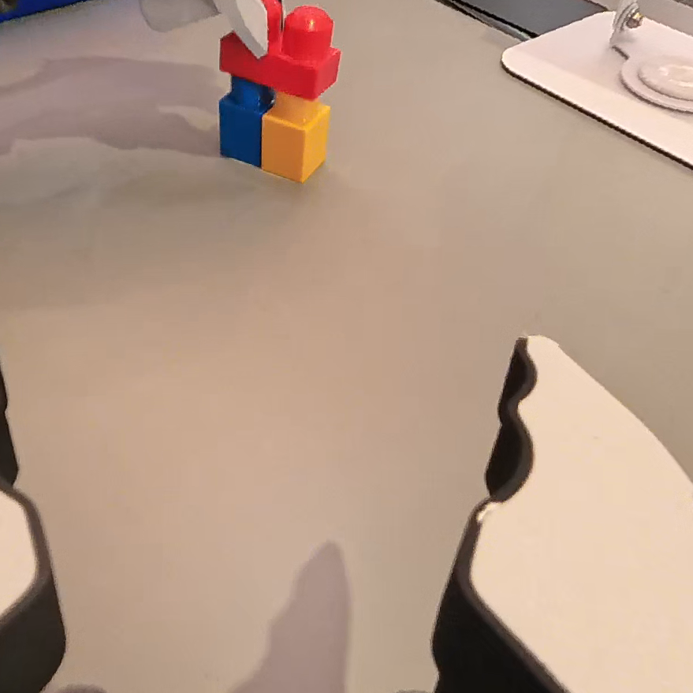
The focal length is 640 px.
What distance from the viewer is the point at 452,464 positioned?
28.6cm

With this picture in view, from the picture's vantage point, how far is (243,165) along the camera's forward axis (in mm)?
415

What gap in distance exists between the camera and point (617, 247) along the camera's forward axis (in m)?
0.40

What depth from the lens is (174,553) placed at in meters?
0.24

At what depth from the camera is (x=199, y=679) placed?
0.21 meters

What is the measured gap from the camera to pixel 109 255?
1.137ft

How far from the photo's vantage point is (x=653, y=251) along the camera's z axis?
399 millimetres

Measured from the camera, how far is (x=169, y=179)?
1.305 ft
